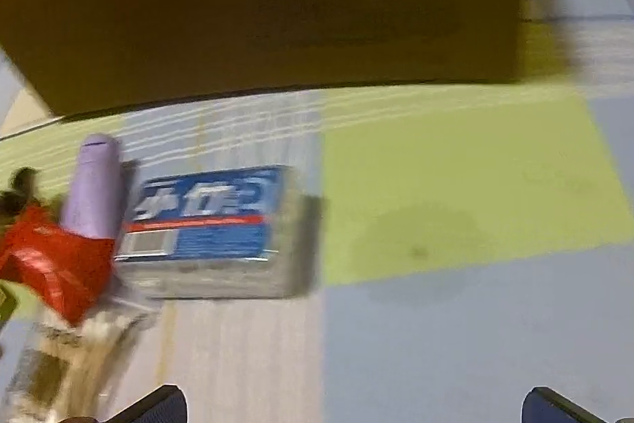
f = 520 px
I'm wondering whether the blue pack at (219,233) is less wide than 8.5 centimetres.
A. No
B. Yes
B
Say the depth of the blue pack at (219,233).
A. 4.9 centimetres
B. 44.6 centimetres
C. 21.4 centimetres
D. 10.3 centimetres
C
